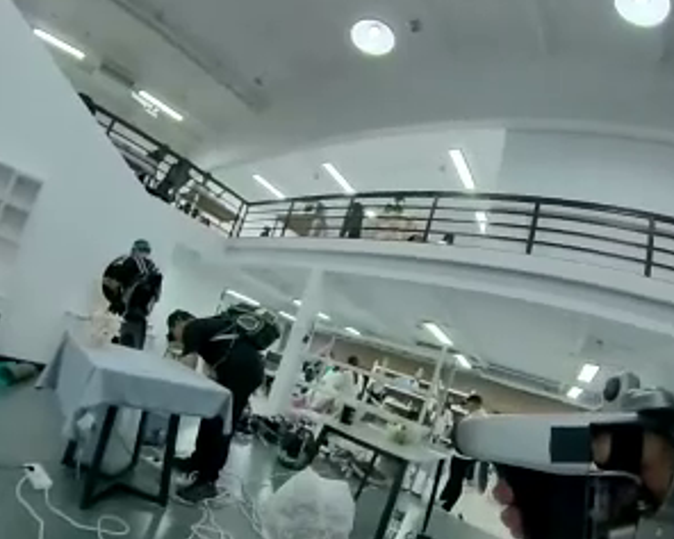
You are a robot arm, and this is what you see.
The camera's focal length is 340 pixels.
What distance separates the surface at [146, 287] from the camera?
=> approximately 402.3 cm
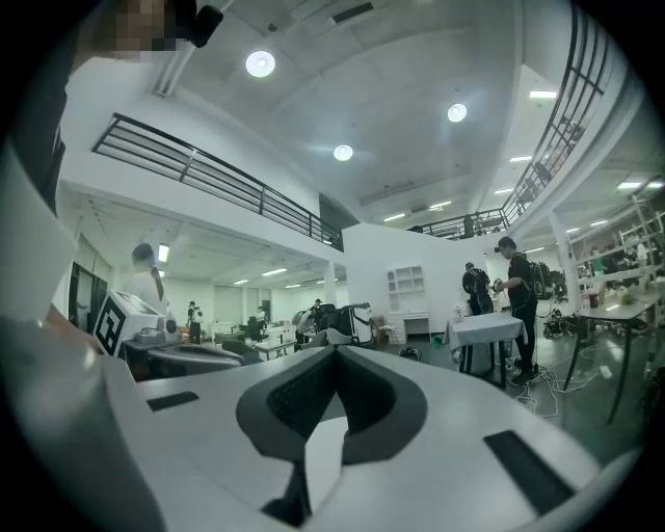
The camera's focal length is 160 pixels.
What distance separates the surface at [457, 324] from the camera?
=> approximately 174.7 cm
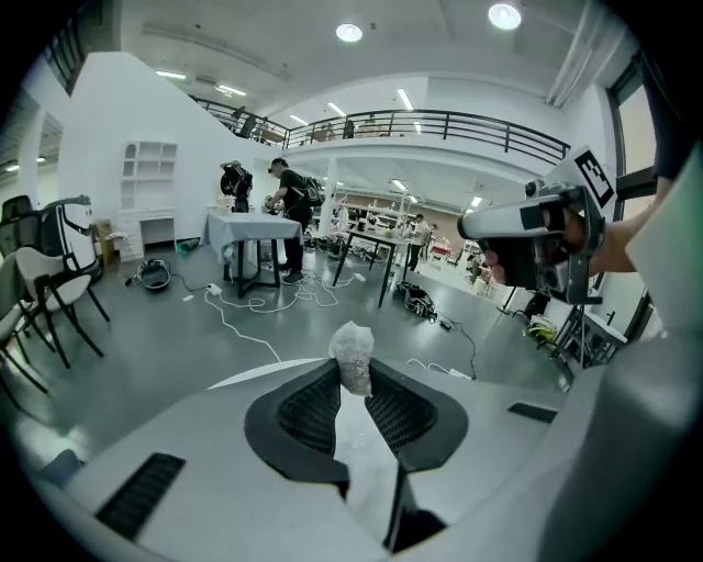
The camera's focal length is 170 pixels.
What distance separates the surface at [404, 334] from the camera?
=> approximately 180.8 cm
